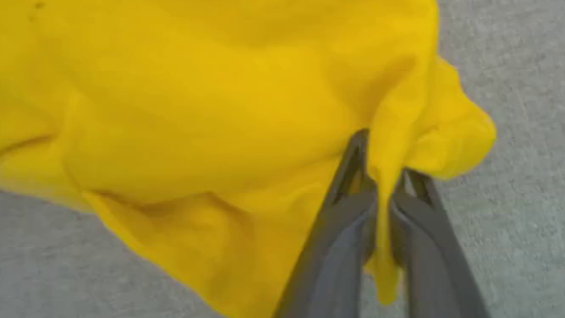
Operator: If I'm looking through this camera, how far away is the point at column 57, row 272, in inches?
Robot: 6.2 inches
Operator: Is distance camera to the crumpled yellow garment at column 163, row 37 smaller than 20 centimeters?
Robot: yes
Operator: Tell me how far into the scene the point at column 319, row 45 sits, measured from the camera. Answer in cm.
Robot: 11.7 centimeters
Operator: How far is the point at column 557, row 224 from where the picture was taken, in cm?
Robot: 11.2 centimeters
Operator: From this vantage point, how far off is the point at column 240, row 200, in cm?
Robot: 13.0 centimeters
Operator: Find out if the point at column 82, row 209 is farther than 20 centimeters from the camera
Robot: no
